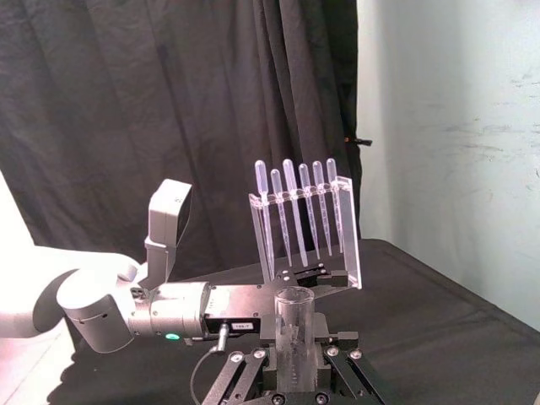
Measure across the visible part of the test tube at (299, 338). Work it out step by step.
Actual size ~ 1.7 cm
Opposite edges: (275, 340), (314, 338)
Size in the image = sqrt((314 - 275)**2 + (340 - 338)**2) = 39 px
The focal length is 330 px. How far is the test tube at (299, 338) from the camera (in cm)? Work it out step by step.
Distance from the camera = focal length * actual size / size in the image = 330 * 1.7 / 39 = 14.4 cm
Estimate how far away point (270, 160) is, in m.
1.05
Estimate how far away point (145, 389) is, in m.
0.42
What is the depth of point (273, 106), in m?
0.96
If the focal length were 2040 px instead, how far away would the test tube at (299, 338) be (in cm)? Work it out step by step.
Distance from the camera = focal length * actual size / size in the image = 2040 * 1.7 / 39 = 88.9 cm
